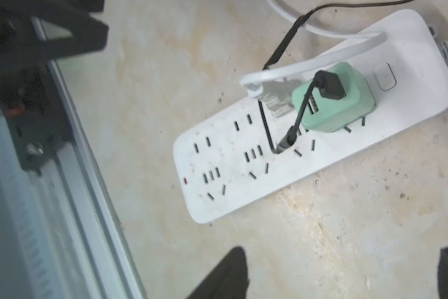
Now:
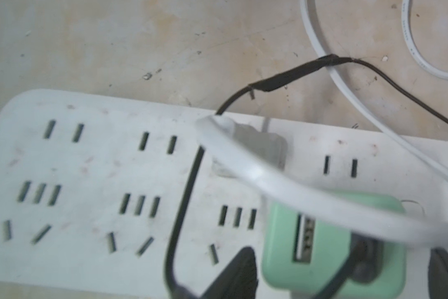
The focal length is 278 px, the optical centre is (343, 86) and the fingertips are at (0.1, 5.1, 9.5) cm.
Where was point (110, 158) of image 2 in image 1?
[228, 143]
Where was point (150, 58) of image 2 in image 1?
[214, 90]
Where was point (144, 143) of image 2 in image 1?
[237, 127]
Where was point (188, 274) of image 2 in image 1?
[292, 167]
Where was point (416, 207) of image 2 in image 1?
[384, 65]
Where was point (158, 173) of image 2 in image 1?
[252, 135]
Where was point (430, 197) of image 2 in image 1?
[389, 55]
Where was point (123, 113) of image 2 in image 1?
[219, 120]
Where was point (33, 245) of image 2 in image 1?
[224, 195]
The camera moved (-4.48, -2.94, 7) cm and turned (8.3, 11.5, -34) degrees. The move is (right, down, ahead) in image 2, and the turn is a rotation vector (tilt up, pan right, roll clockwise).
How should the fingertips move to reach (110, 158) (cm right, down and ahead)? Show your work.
Match in image 1: (228, 143)
Lens distortion: small
Corrected for the turn = (228, 143) rotated by (-8.3, -11.5, 34) degrees = (128, 89)
Parallax in y = 89 - 158 = -69 px
Pixels from centre = 89 - 86 = 3 px
Depth = (focal length · move down - pixels from centre · move ahead) / parallax = (278 · (-2.94) - 3 · 7) / (-69) = (-817.32 - 21) / (-69) = -838.32 / (-69) = 12.1 cm
Right of the camera ≈ -10.2 cm
Down from the camera ≈ 2.9 cm
From the fingertips = (right, down, depth) - fingertips = (-10.2, 2.9, 12.1) - (0.1, 5.1, 9.5) = (-10.3, -2.2, 2.6) cm
Between the fingers? no
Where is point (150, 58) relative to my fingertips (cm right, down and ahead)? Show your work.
Match in image 1: (214, 90)
Lens distortion: small, but non-square pixels can throw off triangulation
Estimated depth ≈ 16.1 cm
Right of the camera = (x - centre x) · depth / focal length = (150 - 343) · 16.1 / 278 = -11.2 cm
Down from the camera = (y - centre y) · depth / focal length = (58 - 86) · 16.1 / 278 = -1.6 cm
From the fingertips = (right, down, depth) - fingertips = (-11.2, -1.6, 16.1) - (0.1, 5.1, 9.5) = (-11.3, -6.7, 6.6) cm
Between the fingers? no
